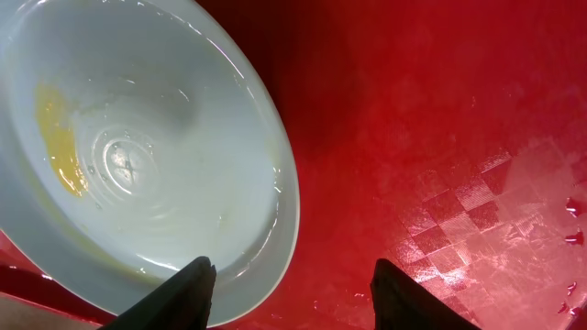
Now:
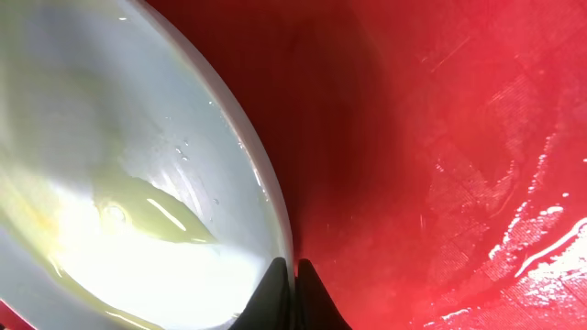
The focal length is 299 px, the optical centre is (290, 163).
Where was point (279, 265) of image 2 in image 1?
on the gripper
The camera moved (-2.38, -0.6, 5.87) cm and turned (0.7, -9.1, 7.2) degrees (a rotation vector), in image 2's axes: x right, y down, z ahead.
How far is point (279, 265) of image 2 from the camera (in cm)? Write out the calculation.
Same point in image 1: it moves with the camera, so can't triangulate
Depth ≈ 8.5 cm
